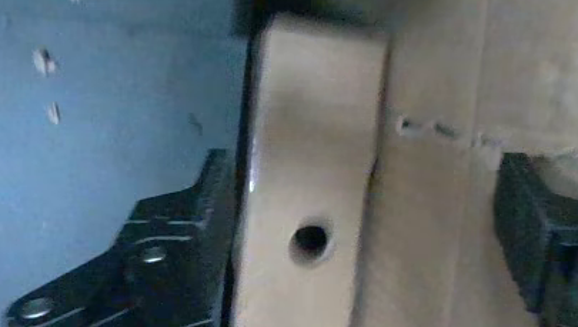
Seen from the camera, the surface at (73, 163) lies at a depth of 278mm.
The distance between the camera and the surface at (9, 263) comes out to 283mm.
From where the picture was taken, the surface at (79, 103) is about 273mm away.
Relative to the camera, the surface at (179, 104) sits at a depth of 279mm.
